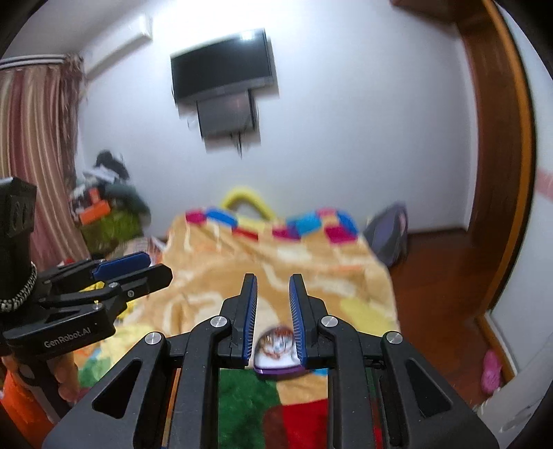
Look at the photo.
What's the depth of pixel (x=320, y=200) in this frame? Reply in plain English. -> About 1.533 meters.
Looking at this photo, would you say pixel (x=274, y=72) is nearer to the camera than pixel (x=348, y=237)? -> no
Depth to pixel (x=378, y=75), please. Reply in plain English. -> Around 1.068 meters.
Hey, which is nearer the camera, pixel (x=195, y=265) or pixel (x=116, y=235)? Reply in plain English. -> Pixel (x=195, y=265) is the nearer one.
Guess how far pixel (x=131, y=136) is from the lens. Reply in plain English. -> That's 1.448 meters.
